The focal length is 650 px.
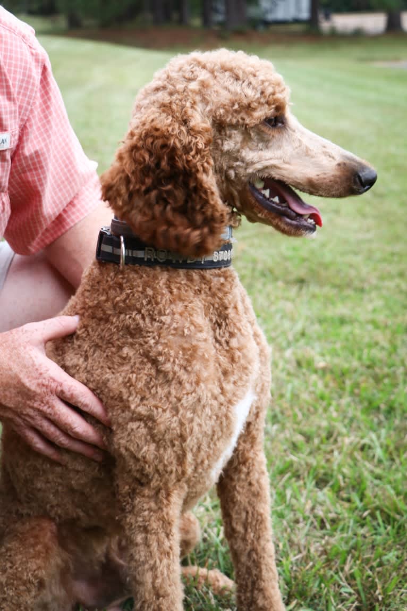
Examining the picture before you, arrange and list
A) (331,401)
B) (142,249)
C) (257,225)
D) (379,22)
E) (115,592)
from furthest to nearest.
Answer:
(379,22), (257,225), (331,401), (115,592), (142,249)

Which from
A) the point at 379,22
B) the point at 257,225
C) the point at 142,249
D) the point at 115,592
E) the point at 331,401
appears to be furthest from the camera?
the point at 379,22

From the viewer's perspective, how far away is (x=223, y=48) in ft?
5.86

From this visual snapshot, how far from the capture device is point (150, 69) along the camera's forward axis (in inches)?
577

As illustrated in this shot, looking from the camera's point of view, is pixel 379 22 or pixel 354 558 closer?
pixel 354 558

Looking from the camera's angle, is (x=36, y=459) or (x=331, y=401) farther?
(x=331, y=401)

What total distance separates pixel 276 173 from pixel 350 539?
125 centimetres

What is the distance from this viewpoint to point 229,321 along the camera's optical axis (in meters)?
1.59

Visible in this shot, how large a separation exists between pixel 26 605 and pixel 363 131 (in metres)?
9.58

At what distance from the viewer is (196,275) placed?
157 centimetres

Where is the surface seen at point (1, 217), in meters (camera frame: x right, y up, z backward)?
(-0.56, 0.25, -1.82)

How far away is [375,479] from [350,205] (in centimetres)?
463

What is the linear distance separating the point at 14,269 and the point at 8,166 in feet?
1.53

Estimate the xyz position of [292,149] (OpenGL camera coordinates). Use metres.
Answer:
(0.22, 0.38, -1.60)

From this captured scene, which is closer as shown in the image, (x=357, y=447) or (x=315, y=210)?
(x=315, y=210)

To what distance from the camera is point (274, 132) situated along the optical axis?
159cm

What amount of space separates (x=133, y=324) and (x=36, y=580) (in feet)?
2.23

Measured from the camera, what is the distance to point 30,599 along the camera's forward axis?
5.21 ft

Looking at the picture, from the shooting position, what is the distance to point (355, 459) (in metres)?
2.49

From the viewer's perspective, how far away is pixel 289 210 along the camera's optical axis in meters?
1.58

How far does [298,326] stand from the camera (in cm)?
356

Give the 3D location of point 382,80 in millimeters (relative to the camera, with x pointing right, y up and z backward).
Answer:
(4632, 5805, -16750)

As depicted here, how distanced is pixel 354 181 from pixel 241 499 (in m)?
0.88
